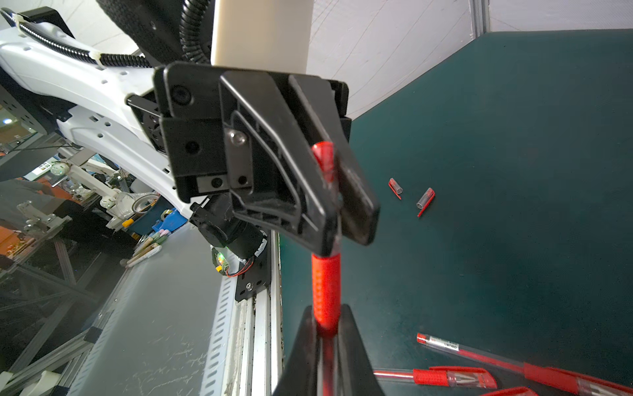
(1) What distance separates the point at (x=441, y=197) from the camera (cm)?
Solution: around 33.3 cm
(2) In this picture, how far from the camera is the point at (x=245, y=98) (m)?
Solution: around 0.102 m
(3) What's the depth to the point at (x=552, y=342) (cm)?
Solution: around 18.6 cm
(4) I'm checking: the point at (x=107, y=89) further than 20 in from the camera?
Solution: nope
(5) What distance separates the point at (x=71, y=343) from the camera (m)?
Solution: around 0.520 m
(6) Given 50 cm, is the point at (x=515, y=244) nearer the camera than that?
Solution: yep
